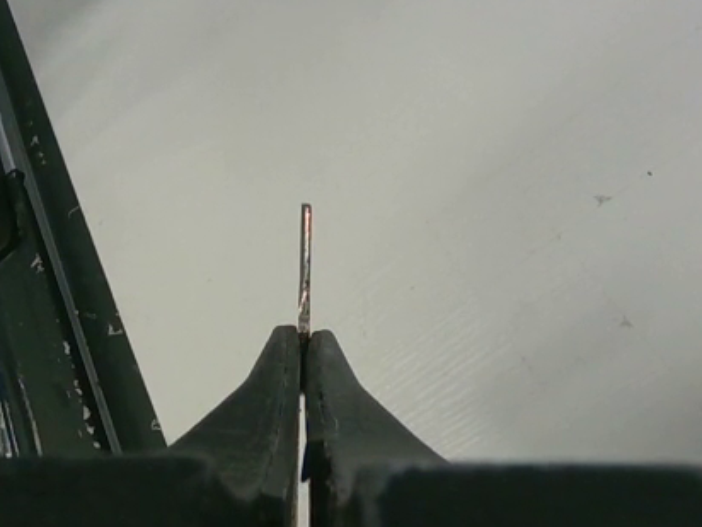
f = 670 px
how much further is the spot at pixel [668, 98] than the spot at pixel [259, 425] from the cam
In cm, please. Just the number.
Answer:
24.1
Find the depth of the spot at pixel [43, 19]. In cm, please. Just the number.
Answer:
56.7
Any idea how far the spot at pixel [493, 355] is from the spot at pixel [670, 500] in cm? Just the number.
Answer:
29.4
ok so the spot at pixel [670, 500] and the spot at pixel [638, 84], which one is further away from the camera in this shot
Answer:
spot at pixel [638, 84]
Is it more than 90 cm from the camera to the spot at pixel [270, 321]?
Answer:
No.
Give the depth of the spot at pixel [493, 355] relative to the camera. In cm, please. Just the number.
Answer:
32.2
